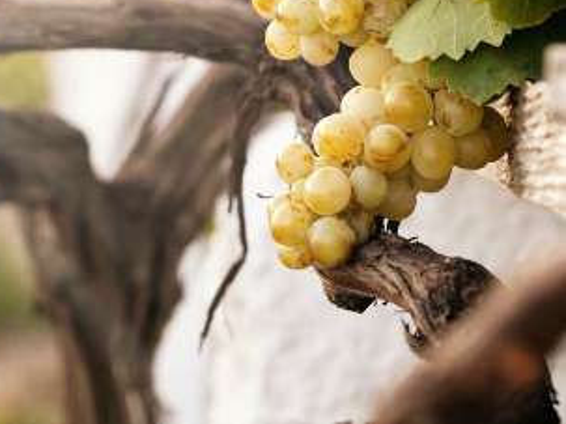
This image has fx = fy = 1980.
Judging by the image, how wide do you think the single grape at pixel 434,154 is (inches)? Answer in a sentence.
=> To fit around the single grape at pixel 434,154, the fingers should spread 0.6 in.
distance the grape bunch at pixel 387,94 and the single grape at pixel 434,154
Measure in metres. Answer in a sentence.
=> The estimated distance from the single grape at pixel 434,154 to the grape bunch at pixel 387,94 is 0.028 m.
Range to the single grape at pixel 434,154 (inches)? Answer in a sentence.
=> The single grape at pixel 434,154 is at a depth of 28.4 in.
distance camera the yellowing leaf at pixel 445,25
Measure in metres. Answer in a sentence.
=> The estimated depth of the yellowing leaf at pixel 445,25 from the camera is 0.701 m.
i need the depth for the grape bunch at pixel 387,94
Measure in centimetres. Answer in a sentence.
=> From where the picture was taken, the grape bunch at pixel 387,94 is about 72.3 cm away.
